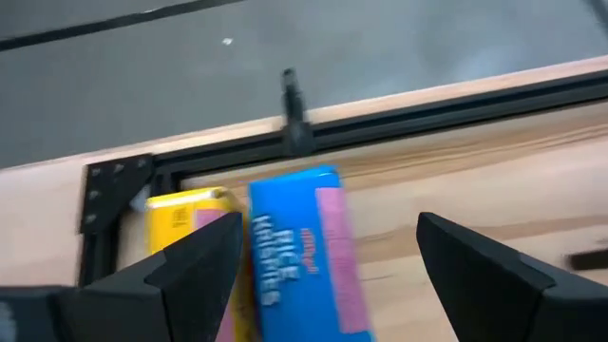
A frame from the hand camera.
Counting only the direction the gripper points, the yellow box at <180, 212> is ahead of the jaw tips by 1.2 cm.
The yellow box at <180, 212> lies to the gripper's left.
